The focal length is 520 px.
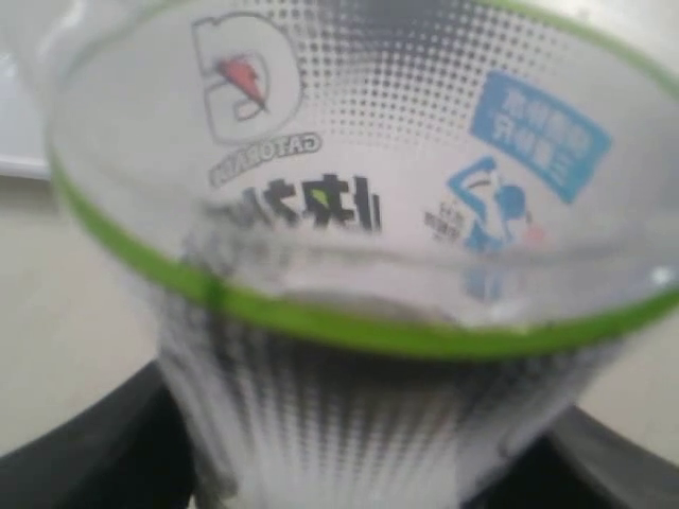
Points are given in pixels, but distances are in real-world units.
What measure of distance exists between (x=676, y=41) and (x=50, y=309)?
1.190 feet

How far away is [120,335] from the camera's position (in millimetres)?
204

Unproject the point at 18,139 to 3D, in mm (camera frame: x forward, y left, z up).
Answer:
(278, 168, 48)

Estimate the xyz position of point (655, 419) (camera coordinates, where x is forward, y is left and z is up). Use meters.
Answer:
(0.177, -0.107, -0.063)

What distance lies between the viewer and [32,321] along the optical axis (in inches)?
8.26

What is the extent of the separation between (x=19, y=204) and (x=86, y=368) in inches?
4.10

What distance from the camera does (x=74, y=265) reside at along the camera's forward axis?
22.7 cm

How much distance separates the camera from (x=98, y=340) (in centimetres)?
20.3

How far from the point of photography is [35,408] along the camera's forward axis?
0.612 feet

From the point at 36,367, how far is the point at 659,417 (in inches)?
8.73

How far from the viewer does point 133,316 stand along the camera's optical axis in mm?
210

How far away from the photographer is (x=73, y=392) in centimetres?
19.0

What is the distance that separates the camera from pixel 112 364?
0.646 ft

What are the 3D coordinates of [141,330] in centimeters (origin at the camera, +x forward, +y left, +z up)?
(20.5, 7.7, -3.9)

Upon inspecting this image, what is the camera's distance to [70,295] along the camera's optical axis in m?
0.22

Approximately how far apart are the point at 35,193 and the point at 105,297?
80 mm
